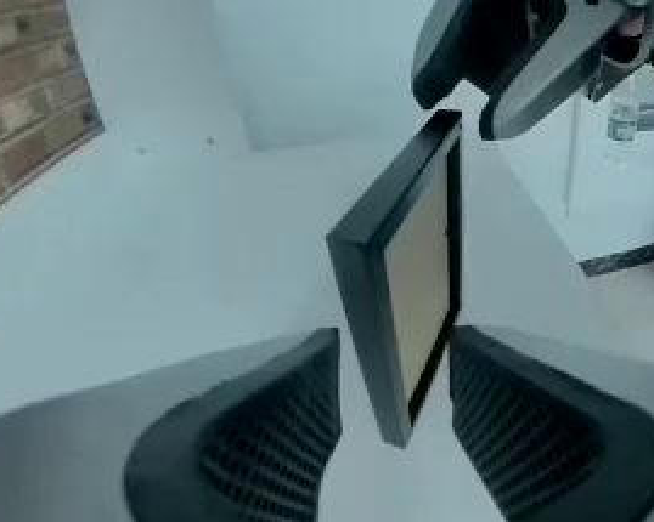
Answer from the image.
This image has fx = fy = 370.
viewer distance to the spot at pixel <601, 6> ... 115 millimetres
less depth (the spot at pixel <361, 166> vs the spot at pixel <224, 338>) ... the spot at pixel <224, 338>
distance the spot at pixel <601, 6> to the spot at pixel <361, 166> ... 382 millimetres
